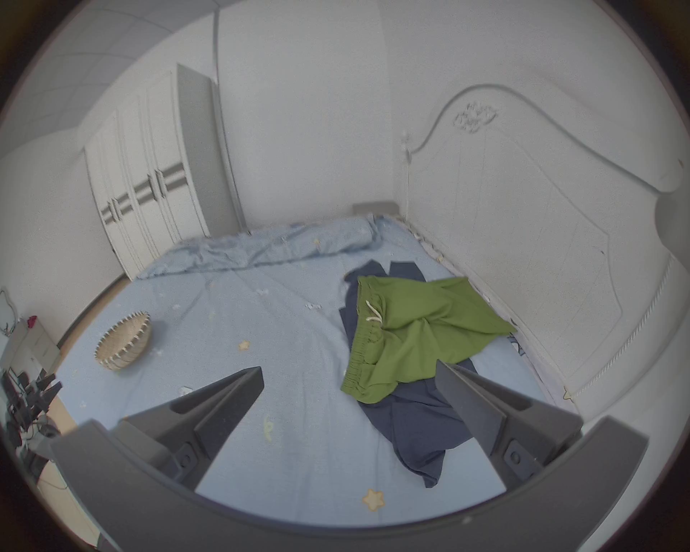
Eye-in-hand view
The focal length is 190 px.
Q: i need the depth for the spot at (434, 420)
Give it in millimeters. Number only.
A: 258
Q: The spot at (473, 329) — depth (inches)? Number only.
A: 16
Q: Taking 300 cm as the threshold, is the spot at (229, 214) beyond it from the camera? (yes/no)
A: no
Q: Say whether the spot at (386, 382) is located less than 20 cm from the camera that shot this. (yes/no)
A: no
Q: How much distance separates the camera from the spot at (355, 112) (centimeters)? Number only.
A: 129
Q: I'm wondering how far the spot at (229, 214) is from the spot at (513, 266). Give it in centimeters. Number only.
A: 206
